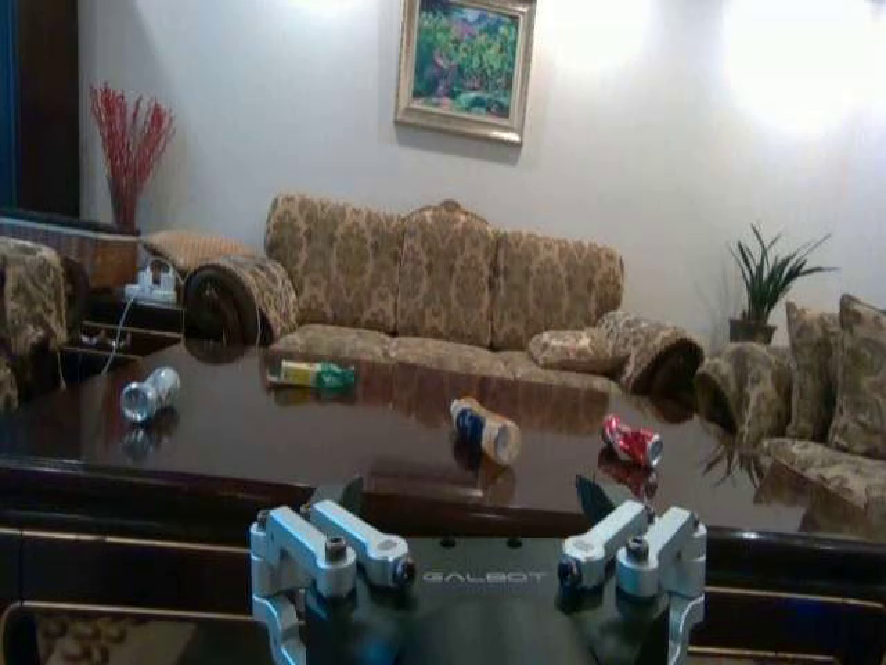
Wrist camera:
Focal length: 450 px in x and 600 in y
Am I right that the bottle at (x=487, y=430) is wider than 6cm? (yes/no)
yes
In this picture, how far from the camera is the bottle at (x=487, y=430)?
roughly 89.1cm
